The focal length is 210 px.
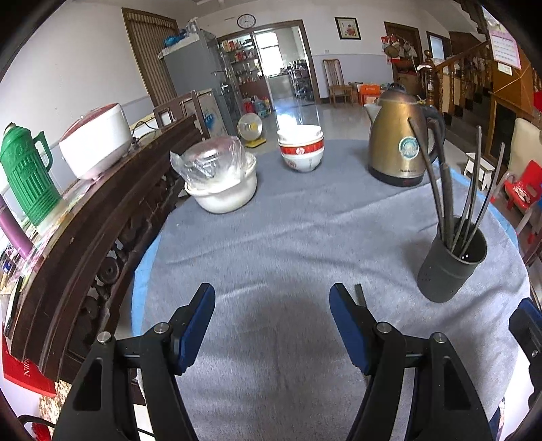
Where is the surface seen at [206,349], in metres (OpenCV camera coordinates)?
(-0.093, 0.168, 0.256)

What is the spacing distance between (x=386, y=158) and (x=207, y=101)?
7.050ft

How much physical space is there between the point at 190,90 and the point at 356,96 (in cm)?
316.8

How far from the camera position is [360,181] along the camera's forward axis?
0.453 metres

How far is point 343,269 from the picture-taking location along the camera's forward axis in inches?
11.94

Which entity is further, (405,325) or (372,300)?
(372,300)

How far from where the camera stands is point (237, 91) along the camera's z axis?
3.081 m

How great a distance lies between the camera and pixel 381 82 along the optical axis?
3.162 meters

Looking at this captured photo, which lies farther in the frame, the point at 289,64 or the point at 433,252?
the point at 289,64

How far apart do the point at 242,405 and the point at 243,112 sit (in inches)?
151.31

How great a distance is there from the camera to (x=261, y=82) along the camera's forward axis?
3.432m

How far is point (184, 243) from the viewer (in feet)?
1.438

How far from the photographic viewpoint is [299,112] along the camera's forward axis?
3420mm

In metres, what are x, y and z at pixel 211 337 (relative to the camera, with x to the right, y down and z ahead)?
(-0.086, 0.153, 0.269)

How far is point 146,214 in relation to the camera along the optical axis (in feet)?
1.610

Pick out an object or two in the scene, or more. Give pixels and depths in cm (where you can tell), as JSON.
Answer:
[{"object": "rice cooker", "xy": [98, 139]}, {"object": "brass-coloured kettle", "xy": [396, 142], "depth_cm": 35.1}, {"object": "green thermos", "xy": [23, 173]}, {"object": "grey utensil holder", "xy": [452, 261]}, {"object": "cloth-covered table", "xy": [288, 237], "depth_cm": 38.0}, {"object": "dark wooden sideboard", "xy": [101, 221], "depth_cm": 33.5}]

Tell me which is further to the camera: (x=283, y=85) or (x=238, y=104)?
(x=283, y=85)

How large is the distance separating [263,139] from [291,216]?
2.396 metres
